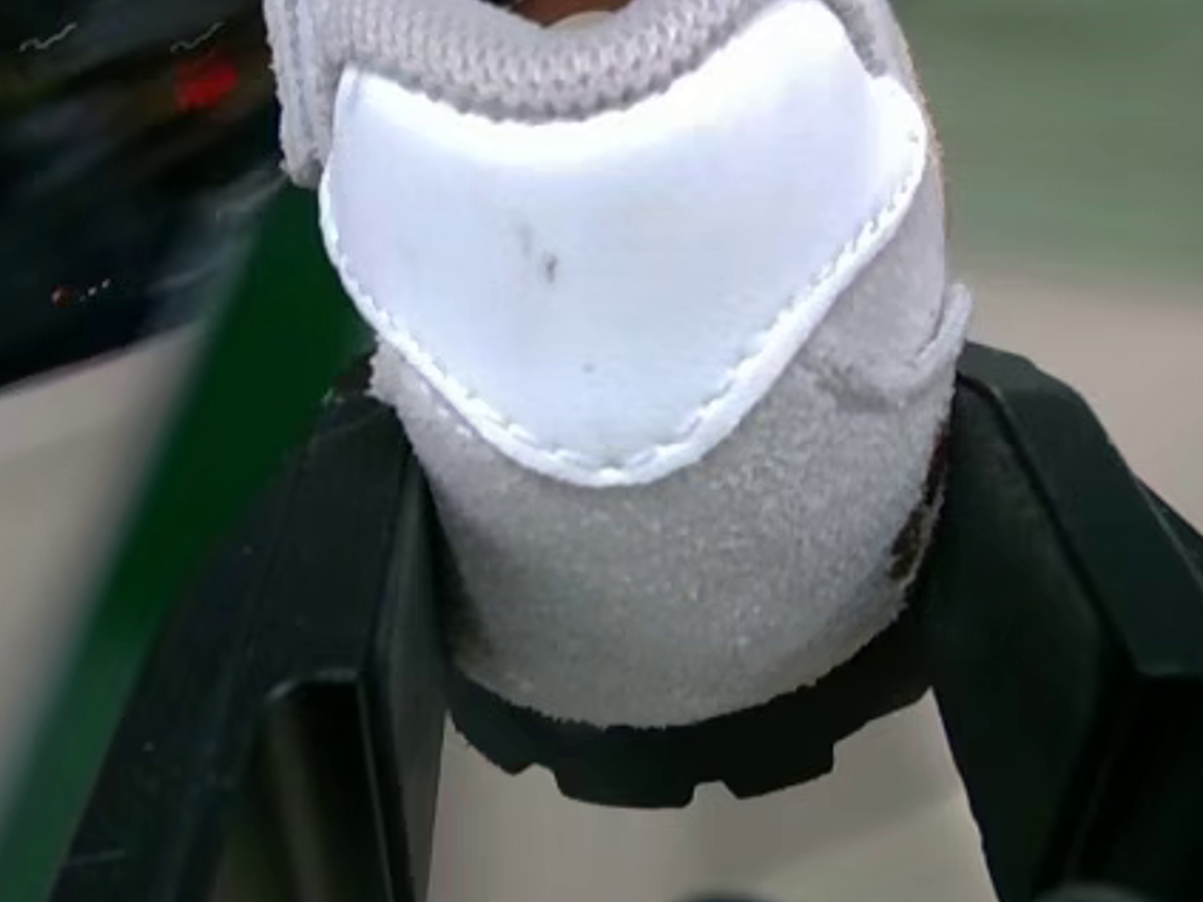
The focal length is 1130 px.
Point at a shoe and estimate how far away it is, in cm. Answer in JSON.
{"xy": [610, 308], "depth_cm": 6.4}
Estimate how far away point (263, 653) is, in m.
0.060
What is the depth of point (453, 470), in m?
0.072
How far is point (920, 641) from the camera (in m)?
0.084
